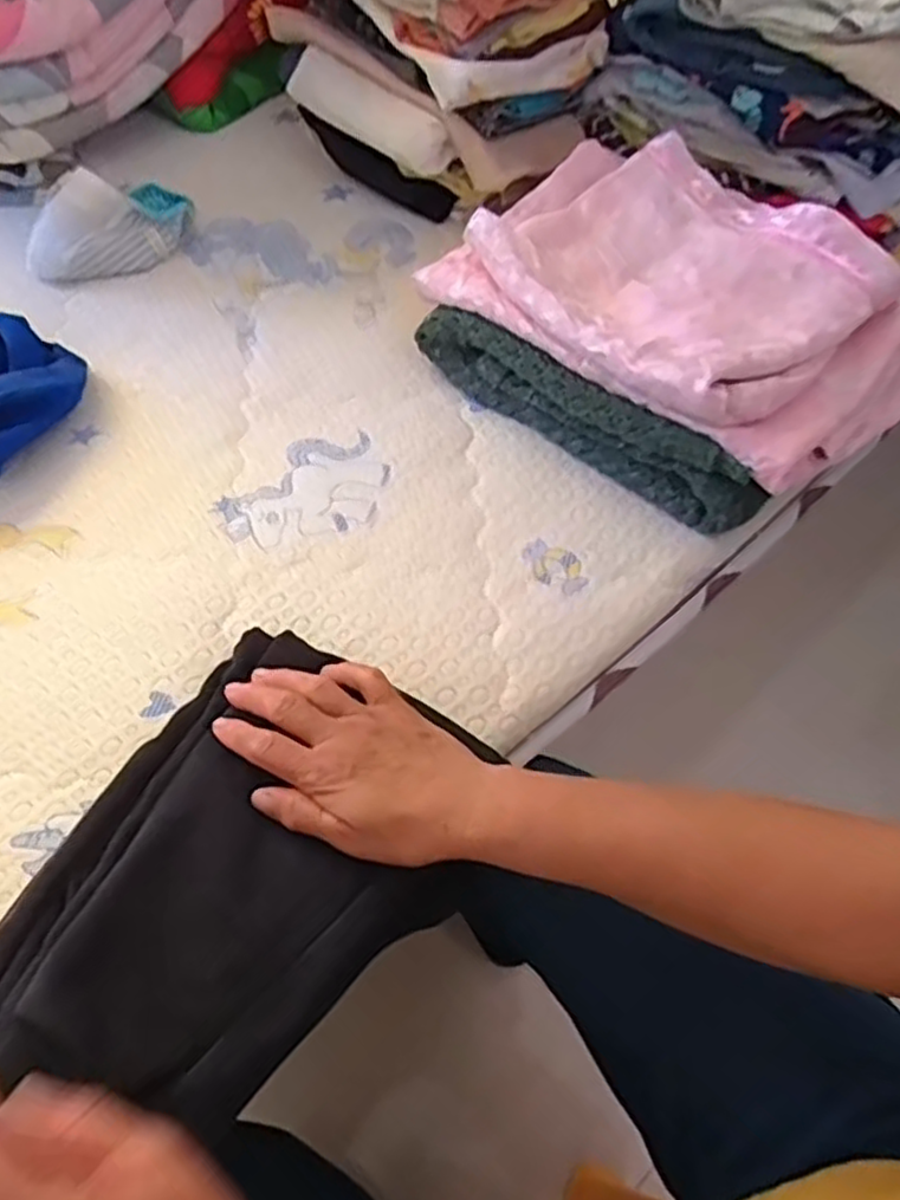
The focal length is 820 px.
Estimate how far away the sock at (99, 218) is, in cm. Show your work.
Endpoints: (33, 225), (190, 225)
Physical span ~ 15.1 cm
Span in pixels = 190 - 33 = 157 px
Depth = focal length * physical span / span in pixels = 820 * 15.1 / 157 = 78.9 cm
